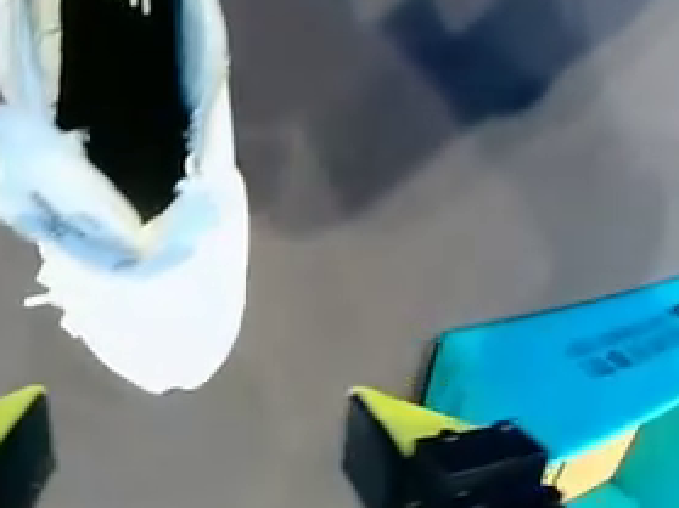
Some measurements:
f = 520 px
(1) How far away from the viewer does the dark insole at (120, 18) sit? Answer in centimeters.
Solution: Roughly 19.4 centimeters
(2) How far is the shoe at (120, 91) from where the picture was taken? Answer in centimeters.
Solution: Roughly 21.1 centimeters
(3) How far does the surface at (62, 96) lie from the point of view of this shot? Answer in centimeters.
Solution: Roughly 20.4 centimeters
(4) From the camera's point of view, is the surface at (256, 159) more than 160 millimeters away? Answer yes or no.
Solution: Yes
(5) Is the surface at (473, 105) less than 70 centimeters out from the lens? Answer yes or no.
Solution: Yes
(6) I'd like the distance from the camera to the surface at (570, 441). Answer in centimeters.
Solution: Roughly 25.8 centimeters
